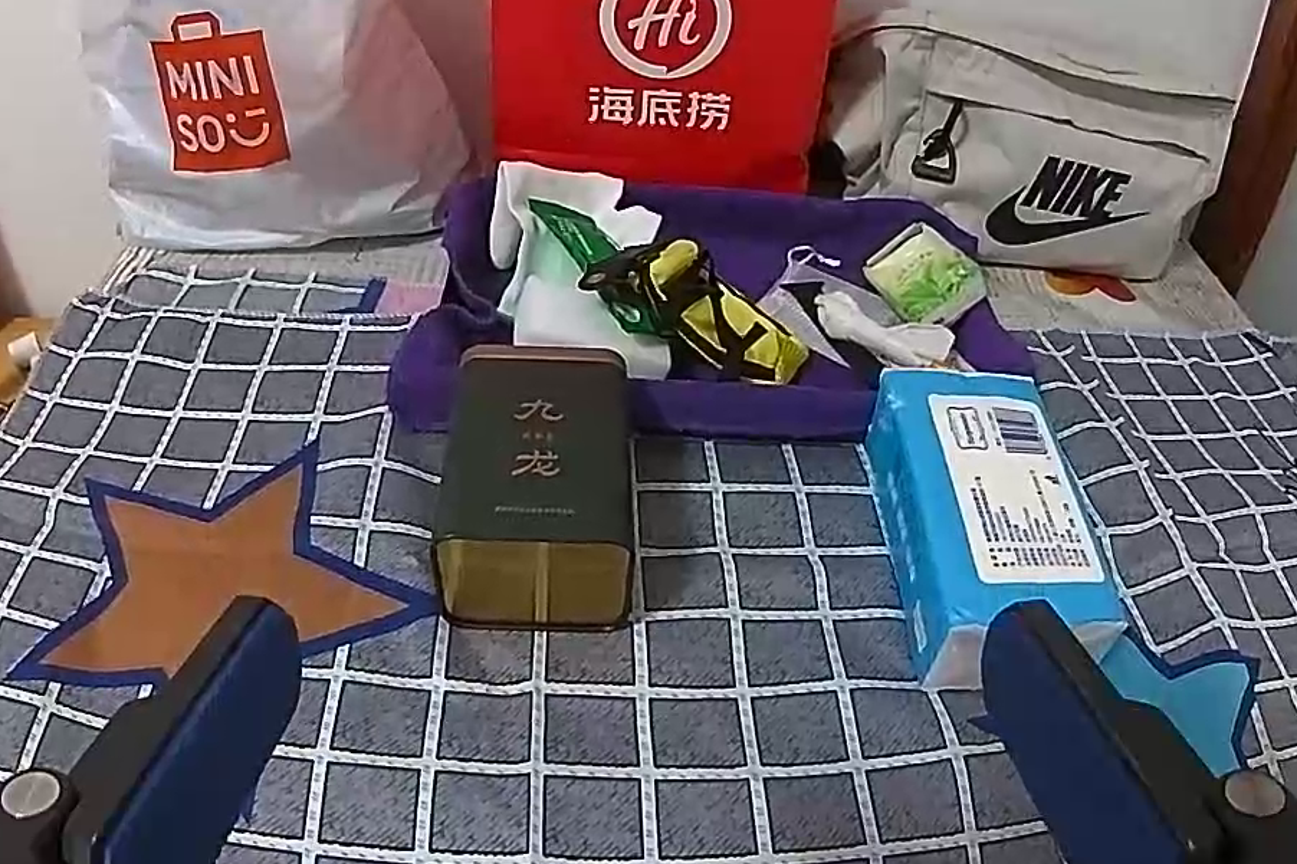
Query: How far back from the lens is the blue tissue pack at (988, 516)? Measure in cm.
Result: 36 cm, roughly.
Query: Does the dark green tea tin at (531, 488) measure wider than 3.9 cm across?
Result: yes
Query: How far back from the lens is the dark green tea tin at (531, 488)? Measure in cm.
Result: It's about 35 cm away.
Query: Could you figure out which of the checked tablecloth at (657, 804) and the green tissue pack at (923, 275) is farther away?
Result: The farther one is the green tissue pack.
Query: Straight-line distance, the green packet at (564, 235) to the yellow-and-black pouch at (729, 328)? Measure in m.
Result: Somewhere around 0.11 m.
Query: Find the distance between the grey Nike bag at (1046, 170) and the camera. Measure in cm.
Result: 59 cm, roughly.
